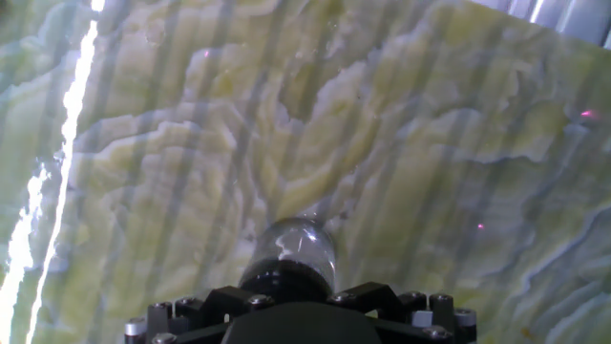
Estimate how far from the lens the surface at column 495, row 111 is.
a: 0.334 m
b: 0.169 m
a
If you measured straight from the surface at column 271, row 47 to the surface at column 39, row 133 with a ruler, what would you get?
a: 0.208 m
b: 0.419 m
a
How far does the surface at column 271, row 47 lie from the point of view of this shot?
a: 0.336 m
b: 0.164 m
a
Camera-to-surface at column 349, row 91 range?
a: 0.339 m
b: 0.530 m
c: 0.217 m
a
The surface at column 569, row 22 from the surface at column 495, row 111, distance?
a: 0.082 m
b: 0.043 m
a
How far would I have to move to get from the surface at column 165, row 71 to the surface at column 349, row 91 in a straight line?
a: 0.436 m
b: 0.212 m
c: 0.148 m
d: 0.304 m
c
